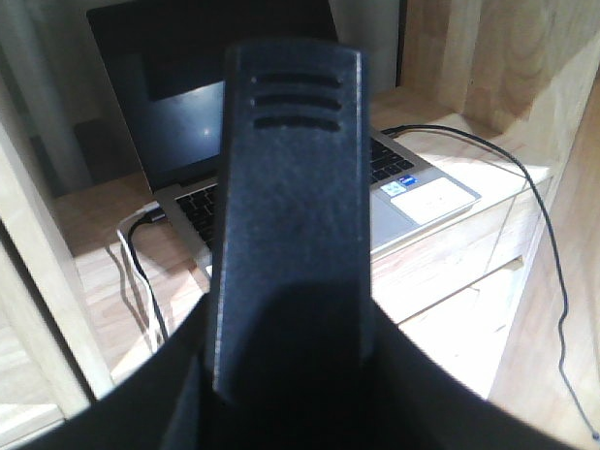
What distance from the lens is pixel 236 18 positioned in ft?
1.955

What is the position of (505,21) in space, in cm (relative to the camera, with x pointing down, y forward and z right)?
(-25.5, 59.8, 25.7)

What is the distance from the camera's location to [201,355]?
0.094 m

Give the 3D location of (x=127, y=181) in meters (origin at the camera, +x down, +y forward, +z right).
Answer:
(-0.057, 0.624, -0.229)

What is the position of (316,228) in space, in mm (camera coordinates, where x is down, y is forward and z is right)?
(1, 95, 3)

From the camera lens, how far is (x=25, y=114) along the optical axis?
1.969 ft

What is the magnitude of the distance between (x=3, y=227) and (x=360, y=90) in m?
0.277

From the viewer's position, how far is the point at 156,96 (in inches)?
22.23

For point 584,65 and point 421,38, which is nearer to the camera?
point 584,65

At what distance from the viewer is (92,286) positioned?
0.481m

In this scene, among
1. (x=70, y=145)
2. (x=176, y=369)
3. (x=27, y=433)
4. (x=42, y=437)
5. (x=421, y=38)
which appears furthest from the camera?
(x=421, y=38)

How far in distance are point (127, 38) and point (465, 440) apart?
1.912 ft

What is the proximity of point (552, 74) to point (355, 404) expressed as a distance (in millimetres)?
601

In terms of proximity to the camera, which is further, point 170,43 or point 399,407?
point 170,43

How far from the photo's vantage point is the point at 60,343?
0.361 metres

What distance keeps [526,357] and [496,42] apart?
1.723 ft

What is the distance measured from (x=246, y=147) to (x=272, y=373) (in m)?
0.044

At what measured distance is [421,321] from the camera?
62.9 centimetres

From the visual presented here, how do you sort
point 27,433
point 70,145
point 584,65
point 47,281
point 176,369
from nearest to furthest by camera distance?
point 176,369
point 47,281
point 27,433
point 584,65
point 70,145

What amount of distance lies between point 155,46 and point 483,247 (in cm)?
47.9

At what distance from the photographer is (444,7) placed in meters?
0.673

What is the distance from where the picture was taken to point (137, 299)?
464 mm
